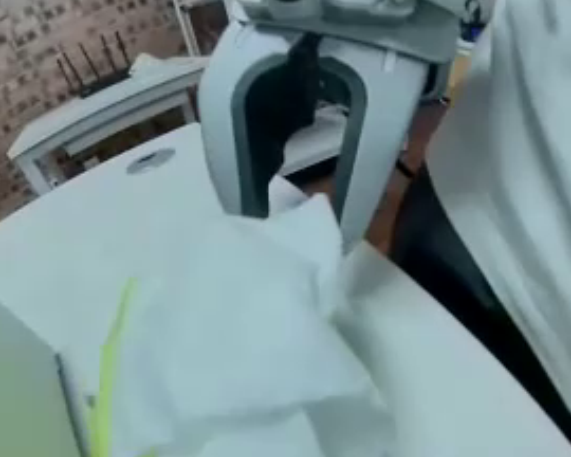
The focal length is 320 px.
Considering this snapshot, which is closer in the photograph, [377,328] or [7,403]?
[7,403]

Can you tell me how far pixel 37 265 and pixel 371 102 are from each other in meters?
0.32

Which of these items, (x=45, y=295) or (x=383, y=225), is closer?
(x=45, y=295)

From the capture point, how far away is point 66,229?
0.31m

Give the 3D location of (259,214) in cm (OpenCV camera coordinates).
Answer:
(-1.3, -0.7, 16.0)

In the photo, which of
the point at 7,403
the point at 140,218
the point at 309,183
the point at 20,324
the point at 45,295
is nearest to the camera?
the point at 7,403

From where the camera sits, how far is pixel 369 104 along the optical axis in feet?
0.48

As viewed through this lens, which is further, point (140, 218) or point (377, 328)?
point (140, 218)

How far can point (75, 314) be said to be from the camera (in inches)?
7.86

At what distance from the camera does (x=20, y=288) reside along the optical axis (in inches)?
9.56

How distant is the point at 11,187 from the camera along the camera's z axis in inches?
59.51

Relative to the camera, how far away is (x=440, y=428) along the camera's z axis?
112 millimetres

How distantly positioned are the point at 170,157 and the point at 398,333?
1.149ft

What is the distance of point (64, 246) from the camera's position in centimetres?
28.3

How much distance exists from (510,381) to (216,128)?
0.19 m

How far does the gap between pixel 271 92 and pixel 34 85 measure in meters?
1.90

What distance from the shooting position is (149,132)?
5.593ft

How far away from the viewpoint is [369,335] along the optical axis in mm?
157

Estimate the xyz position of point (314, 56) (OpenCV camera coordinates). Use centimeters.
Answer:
(1.4, -8.3, 15.8)

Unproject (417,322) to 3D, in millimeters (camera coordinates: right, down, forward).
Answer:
(70, 46, 159)

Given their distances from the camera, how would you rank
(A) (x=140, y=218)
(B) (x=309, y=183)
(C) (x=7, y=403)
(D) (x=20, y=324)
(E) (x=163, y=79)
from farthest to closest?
(B) (x=309, y=183)
(E) (x=163, y=79)
(A) (x=140, y=218)
(D) (x=20, y=324)
(C) (x=7, y=403)

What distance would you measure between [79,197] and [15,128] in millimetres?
1639

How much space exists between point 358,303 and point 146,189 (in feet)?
0.88
